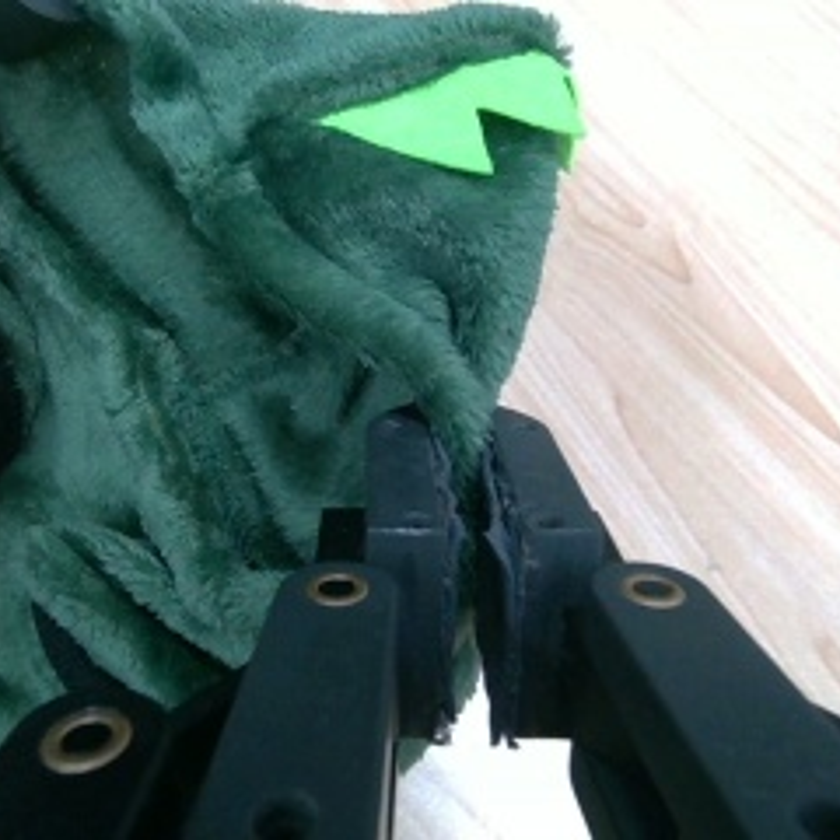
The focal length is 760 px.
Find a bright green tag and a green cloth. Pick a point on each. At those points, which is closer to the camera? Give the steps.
Bright green tag: at (421, 124), depth ≈ 10.0 cm
Green cloth: at (180, 278), depth ≈ 12.2 cm
Comparison: 10.0 < 12.2
Closer to the camera: bright green tag
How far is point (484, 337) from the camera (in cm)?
10.3
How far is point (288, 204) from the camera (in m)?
0.102
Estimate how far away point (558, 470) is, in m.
0.087
